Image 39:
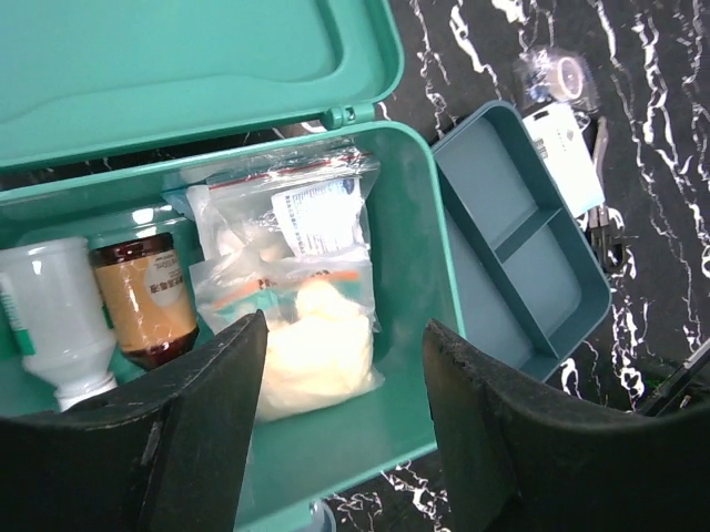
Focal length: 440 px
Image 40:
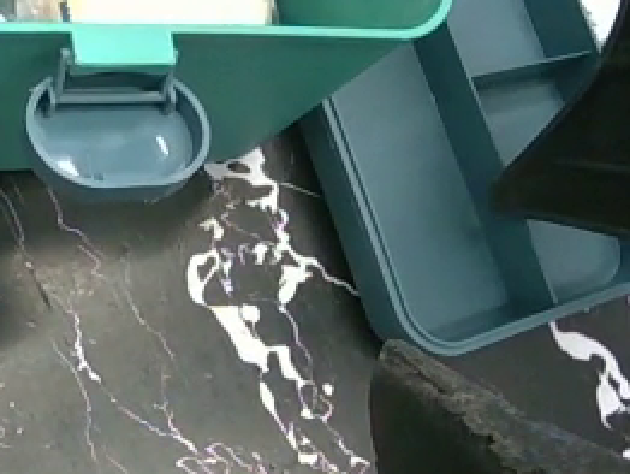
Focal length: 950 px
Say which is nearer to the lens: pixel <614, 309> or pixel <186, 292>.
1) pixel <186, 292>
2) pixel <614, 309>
1
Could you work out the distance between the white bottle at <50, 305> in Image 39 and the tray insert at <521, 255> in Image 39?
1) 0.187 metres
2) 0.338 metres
2
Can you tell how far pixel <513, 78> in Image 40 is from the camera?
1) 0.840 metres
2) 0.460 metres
2
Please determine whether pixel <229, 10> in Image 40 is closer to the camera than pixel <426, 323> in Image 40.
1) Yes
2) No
1
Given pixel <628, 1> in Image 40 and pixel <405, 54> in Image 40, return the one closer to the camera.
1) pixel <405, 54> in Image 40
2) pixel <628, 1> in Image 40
2
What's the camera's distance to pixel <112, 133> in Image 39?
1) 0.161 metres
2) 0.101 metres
1
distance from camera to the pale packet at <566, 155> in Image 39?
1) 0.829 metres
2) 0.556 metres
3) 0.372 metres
3
